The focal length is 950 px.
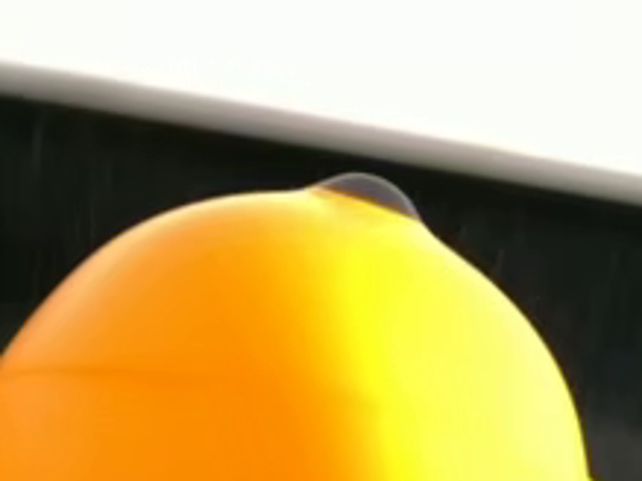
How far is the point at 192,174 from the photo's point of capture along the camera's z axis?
0.324 m

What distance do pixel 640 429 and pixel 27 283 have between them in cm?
19.3

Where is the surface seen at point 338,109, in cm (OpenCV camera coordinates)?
(0.3, -3.0, 22.9)

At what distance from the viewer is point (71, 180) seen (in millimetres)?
317

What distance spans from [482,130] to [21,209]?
15.9 cm

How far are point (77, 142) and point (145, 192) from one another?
31mm

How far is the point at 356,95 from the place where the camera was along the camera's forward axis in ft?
0.760

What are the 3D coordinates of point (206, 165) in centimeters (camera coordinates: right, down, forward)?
(-4.0, -2.5, 32.6)

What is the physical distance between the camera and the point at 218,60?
233mm

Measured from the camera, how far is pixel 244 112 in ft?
0.753

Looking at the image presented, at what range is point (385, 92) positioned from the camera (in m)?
0.233

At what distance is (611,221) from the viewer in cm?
33.1

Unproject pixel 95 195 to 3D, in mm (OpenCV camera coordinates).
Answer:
(-77, -15, 315)

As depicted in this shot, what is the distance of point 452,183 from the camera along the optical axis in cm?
33.3

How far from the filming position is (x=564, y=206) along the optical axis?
0.333m
